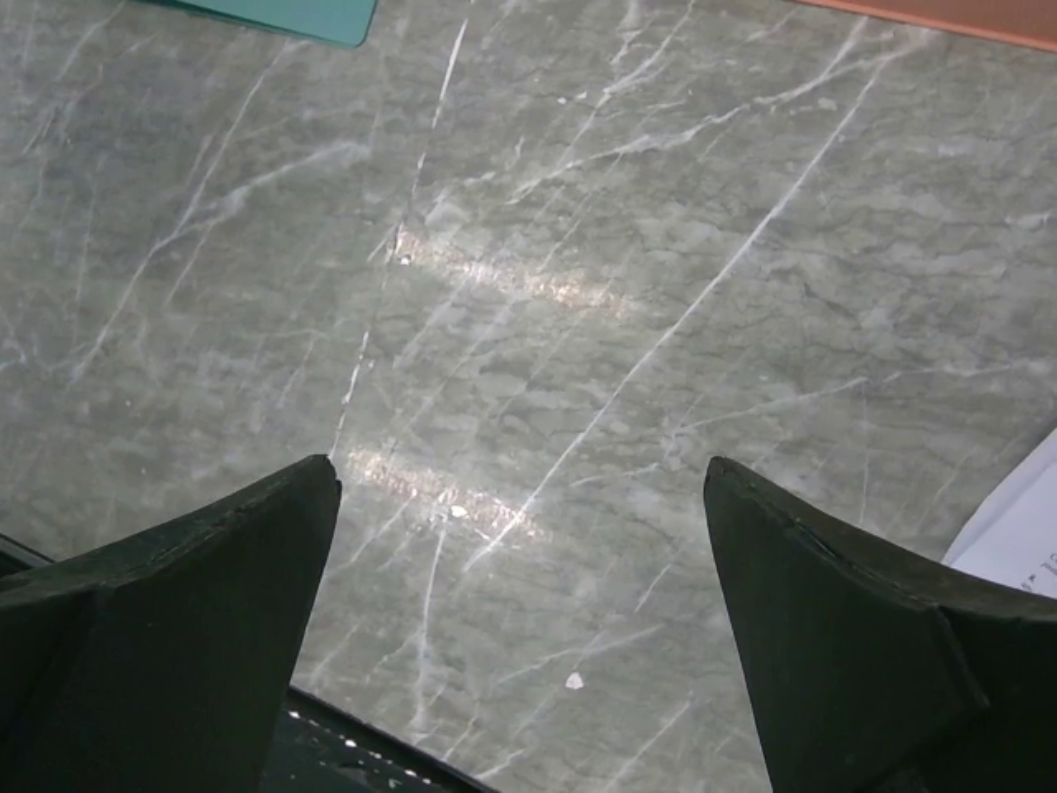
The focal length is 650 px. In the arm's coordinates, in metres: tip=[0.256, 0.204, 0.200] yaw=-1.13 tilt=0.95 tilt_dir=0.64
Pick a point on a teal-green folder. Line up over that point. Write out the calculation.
Teal-green folder: at (294, 23)
Spot straight below the gripper: (635, 447)
Offset right in the picture ≈ -0.200 m
Offset up in the picture ≈ 0.250 m
Picture right, in the arm's axes = (cos(yaw), sin(yaw)) = (cos(-1.13), sin(-1.13)) = (0.427, -0.904)
Picture up, in the arm's axes = (-sin(yaw), cos(yaw)) = (0.904, 0.427)
Move = offset right * picture right + offset up * picture up = -0.200 * (0.427, -0.904) + 0.250 * (0.904, 0.427) = (0.141, 0.288) m
Target = tip + move = (0.256, 0.204) + (0.141, 0.288) = (0.397, 0.492) m
Length of the move = sqrt(0.141^2 + 0.288^2) = 0.321 m
Lined up to begin with (within 0.02 m)? 0.321 >= 0.02, so no
